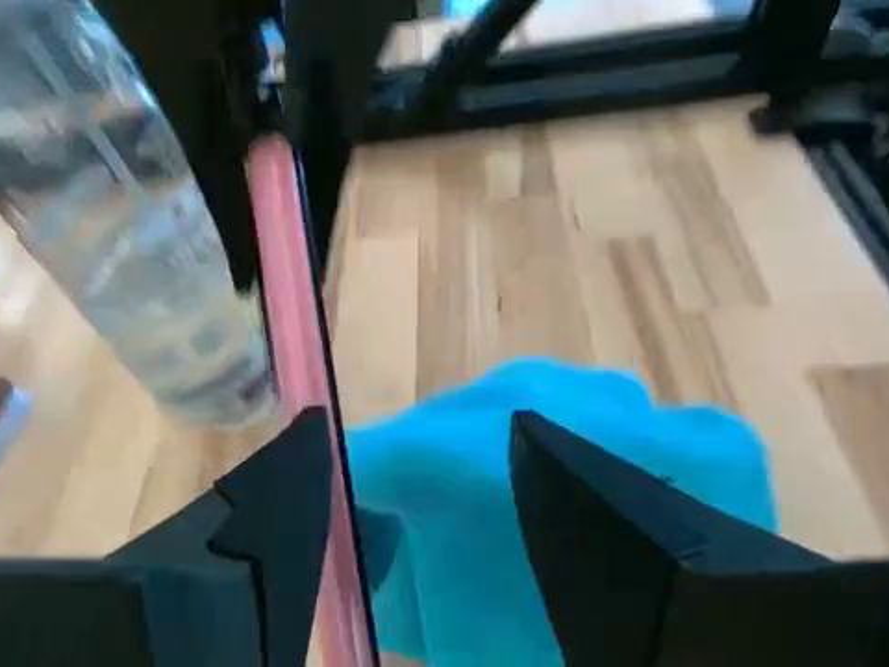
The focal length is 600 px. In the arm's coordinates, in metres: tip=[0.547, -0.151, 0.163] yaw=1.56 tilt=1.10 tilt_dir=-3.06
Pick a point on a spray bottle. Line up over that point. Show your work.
Spray bottle: at (108, 221)
Spot straight below the gripper: (467, 646)
Offset right in the image ≈ -0.105 m
Offset up in the image ≈ 0.110 m
Image right, in the arm's axes = (cos(yaw), sin(yaw)) = (cos(1.56), sin(1.56)) = (0.011, 1.000)
Image up, in the arm's axes = (-sin(yaw), cos(yaw)) = (-1.000, 0.011)
Move = offset right × image right + offset up × image up = -0.105 × (0.011, 1.000) + 0.110 × (-1.000, 0.011) = (-0.111, -0.104) m
New position = tip + move = (0.547, -0.151) + (-0.111, -0.104) = (0.436, -0.255) m
Distance to move = √((-0.111)² + (-0.104)²) = 0.152 m
Already lined up (within 0.02 m)? 0.152 ≥ 0.02, so no
